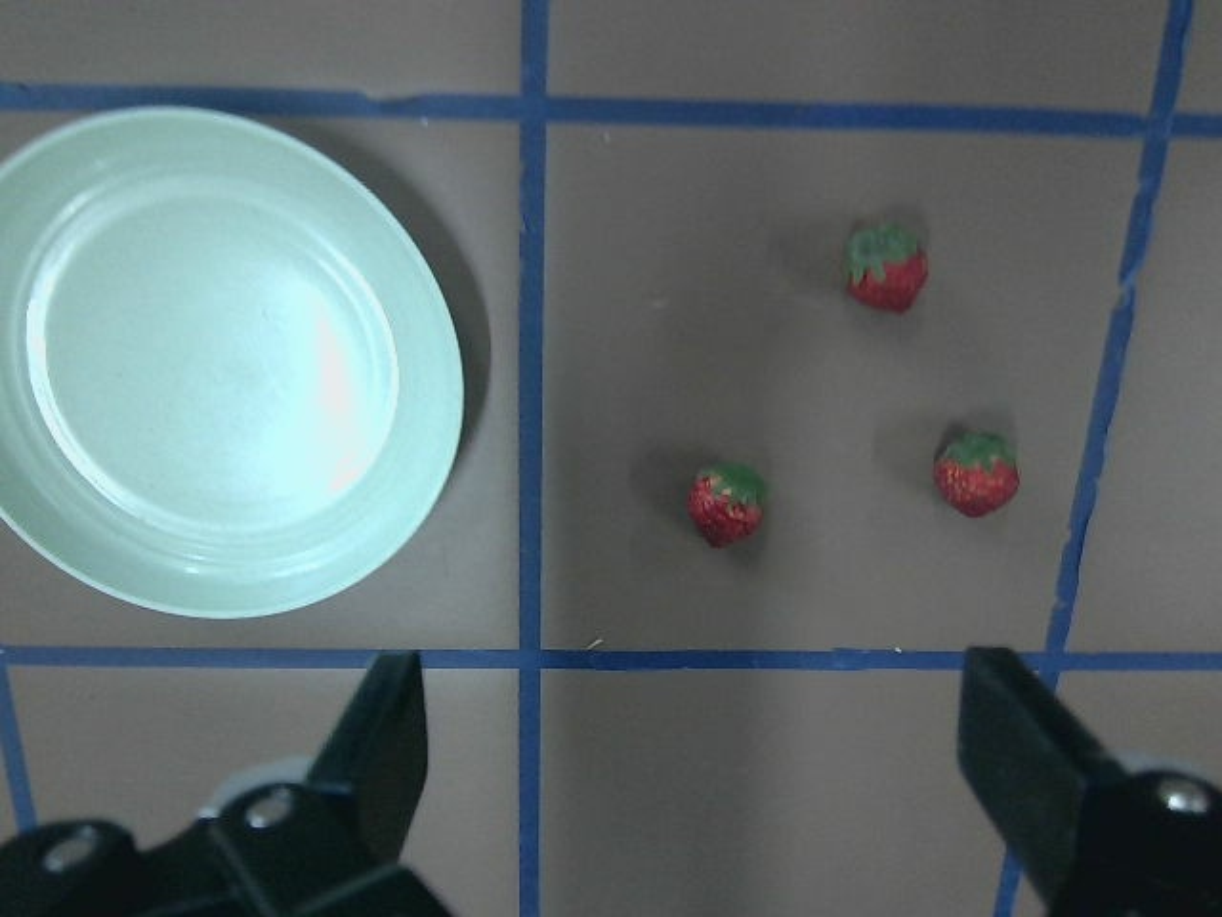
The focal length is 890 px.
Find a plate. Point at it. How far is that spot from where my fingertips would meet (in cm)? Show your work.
Where the fingertips would meet: pixel (690, 672), depth ≈ 15.9 cm
Plate: pixel (231, 367), depth ≈ 35.4 cm
Ahead = object depth - fingertip depth = 35.4 - 15.9 = 19.5 cm
Right of the fingertips ≈ -16.8 cm
Down from the fingertips ≈ -7.3 cm
Total distance = sqrt(ahead^2 + right^2 + down^2) = sqrt(19.5^2 + (-16.8)^2 + (-7.3)^2) = 26.8 cm
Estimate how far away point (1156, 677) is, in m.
0.419
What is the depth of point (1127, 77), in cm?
33.4
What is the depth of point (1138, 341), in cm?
36.7
